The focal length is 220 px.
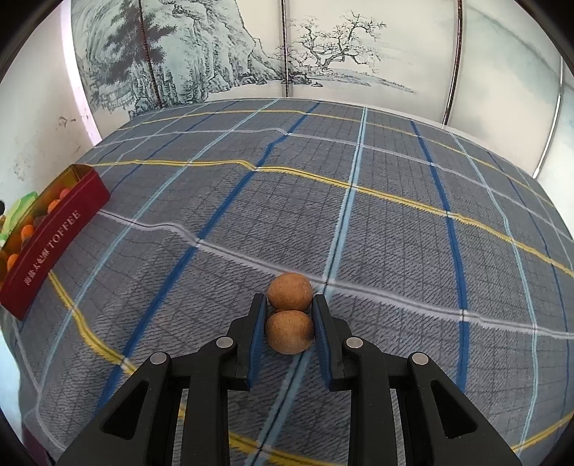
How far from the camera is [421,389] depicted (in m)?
0.050

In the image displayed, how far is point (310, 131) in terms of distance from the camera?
302mm

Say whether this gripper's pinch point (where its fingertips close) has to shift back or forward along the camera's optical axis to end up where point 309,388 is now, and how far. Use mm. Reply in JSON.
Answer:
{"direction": "back", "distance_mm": 30}

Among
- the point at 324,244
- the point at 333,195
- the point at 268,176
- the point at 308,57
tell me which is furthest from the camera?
the point at 308,57

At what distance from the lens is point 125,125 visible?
0.518 meters

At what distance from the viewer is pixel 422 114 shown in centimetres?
48.0

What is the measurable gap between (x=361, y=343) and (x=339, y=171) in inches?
7.51

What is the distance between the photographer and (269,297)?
120 millimetres

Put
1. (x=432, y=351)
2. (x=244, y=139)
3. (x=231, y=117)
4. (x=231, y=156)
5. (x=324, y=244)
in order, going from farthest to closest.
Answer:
(x=231, y=117) → (x=244, y=139) → (x=231, y=156) → (x=324, y=244) → (x=432, y=351)

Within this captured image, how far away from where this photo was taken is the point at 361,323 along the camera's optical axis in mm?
122

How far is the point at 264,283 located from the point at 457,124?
722 millimetres

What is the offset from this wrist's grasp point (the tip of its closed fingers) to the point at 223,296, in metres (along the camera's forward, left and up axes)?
(0.008, 0.043, 0.002)

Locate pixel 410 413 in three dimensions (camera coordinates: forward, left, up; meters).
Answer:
(0.048, -0.041, -0.057)

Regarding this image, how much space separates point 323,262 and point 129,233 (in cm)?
18.6

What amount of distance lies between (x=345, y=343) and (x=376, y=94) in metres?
0.664

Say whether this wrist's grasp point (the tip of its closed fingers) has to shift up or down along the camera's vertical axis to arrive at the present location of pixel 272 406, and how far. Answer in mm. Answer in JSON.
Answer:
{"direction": "down", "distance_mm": 50}

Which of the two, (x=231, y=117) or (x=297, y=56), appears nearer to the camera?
(x=231, y=117)

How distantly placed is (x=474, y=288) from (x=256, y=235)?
7.23 inches

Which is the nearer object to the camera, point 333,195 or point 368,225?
point 368,225

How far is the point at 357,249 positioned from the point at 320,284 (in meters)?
0.040

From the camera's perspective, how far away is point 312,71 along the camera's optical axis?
501 mm

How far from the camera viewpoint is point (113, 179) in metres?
0.262

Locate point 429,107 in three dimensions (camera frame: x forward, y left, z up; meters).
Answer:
(0.456, -0.414, 0.395)

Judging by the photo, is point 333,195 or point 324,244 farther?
point 333,195

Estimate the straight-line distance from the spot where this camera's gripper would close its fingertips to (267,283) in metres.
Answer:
0.022

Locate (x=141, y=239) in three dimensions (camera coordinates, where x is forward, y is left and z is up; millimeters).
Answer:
(174, 136, 4)

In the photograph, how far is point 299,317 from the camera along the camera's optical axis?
106mm
